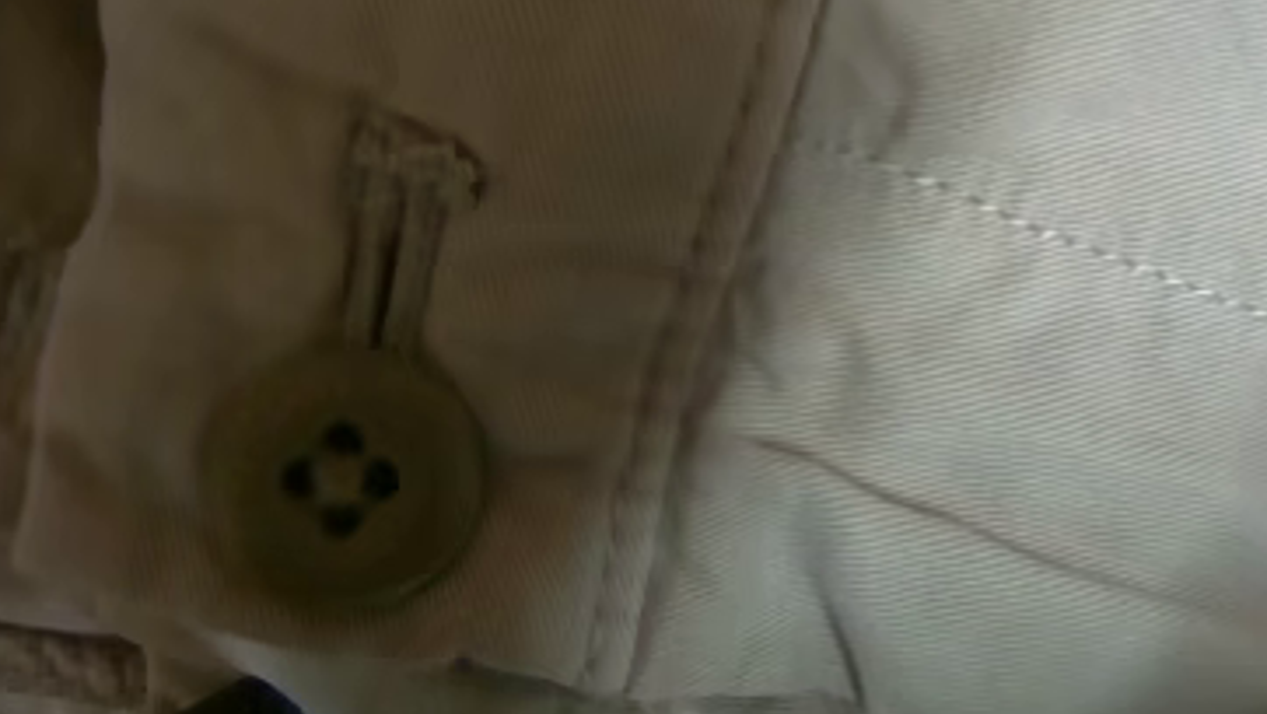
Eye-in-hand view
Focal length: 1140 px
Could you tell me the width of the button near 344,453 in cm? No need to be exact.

Approximately 2 centimetres

